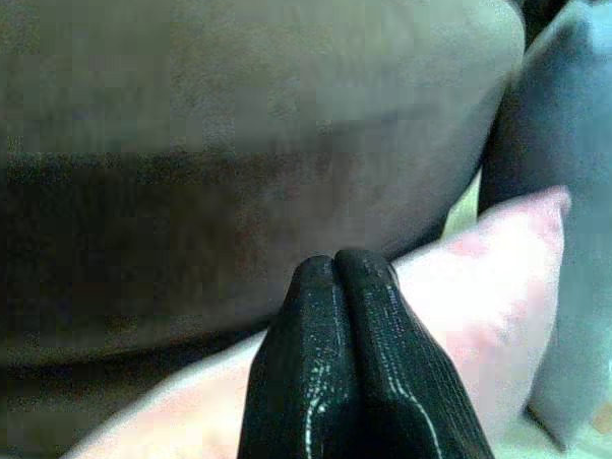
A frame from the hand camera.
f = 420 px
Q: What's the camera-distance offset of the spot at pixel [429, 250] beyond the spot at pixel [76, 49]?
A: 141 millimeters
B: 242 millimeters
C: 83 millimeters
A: A
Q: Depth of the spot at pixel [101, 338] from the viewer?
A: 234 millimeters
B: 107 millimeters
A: A
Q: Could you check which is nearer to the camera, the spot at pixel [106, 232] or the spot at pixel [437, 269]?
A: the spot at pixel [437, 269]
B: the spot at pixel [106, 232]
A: B
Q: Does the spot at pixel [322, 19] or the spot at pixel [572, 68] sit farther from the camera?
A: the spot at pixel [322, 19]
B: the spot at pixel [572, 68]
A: B
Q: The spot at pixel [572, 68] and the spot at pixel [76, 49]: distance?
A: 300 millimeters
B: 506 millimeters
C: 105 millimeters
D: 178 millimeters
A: A
